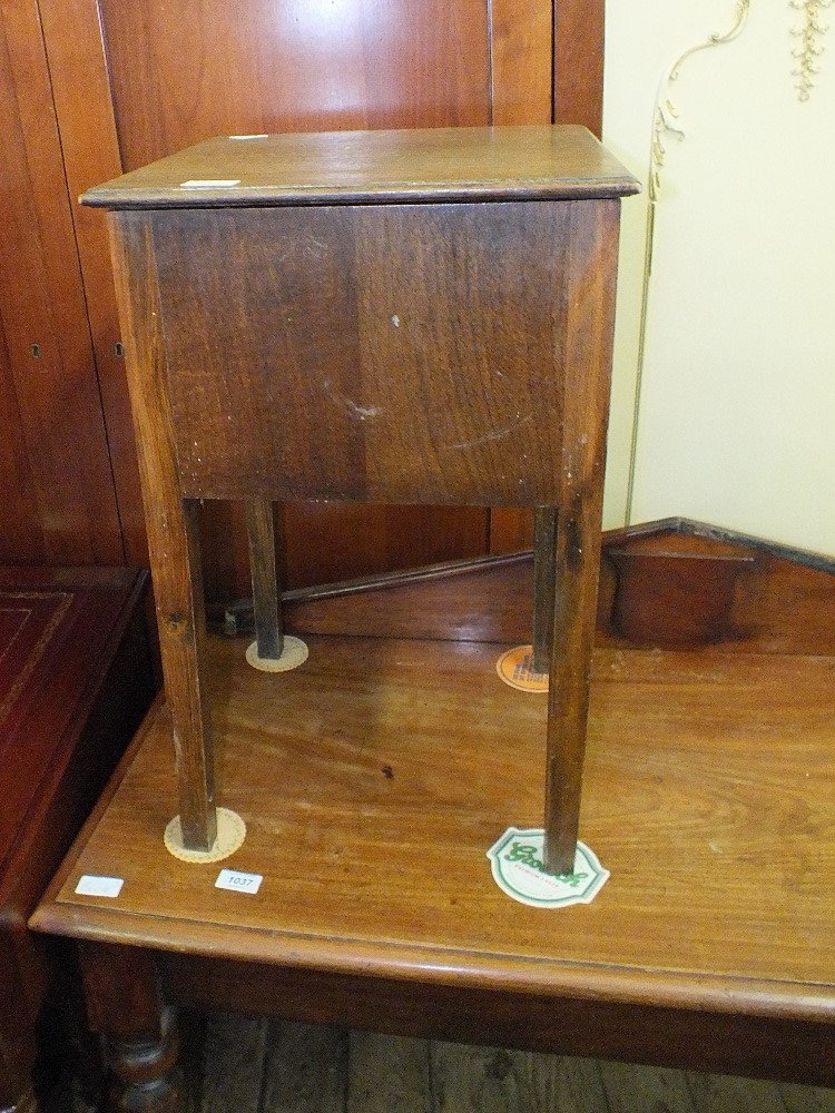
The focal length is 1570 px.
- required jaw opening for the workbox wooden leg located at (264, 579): 0.03 m
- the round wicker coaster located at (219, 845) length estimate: 0.08 m
